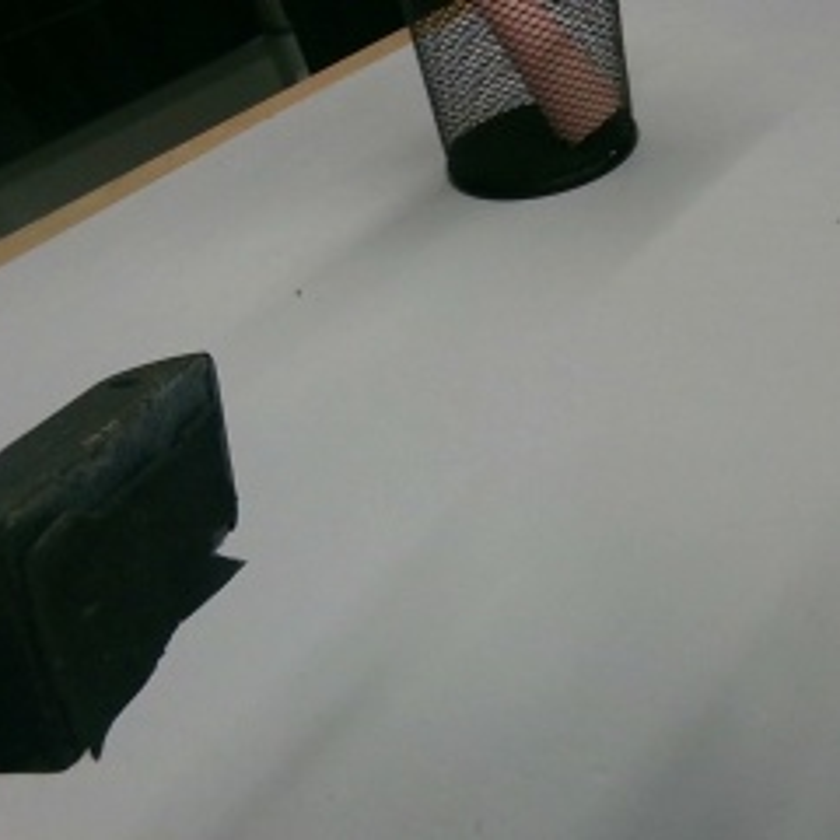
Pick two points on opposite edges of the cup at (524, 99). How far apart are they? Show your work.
Physical span ≈ 7.8 cm
Endpoints: (428, 99), (628, 99)
Span in the image = 628 − 428 = 200 px
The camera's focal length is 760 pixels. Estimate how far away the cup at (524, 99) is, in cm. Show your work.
Depth = focal length × physical span / span in the image = 760 × 7.8 / 200 = 29.6 cm
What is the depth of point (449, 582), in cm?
17.3
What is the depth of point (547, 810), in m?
0.132
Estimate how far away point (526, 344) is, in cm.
23.3
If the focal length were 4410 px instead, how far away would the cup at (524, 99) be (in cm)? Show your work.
Depth = focal length × physical span / span in the image = 4410 × 7.8 / 200 = 172.0 cm
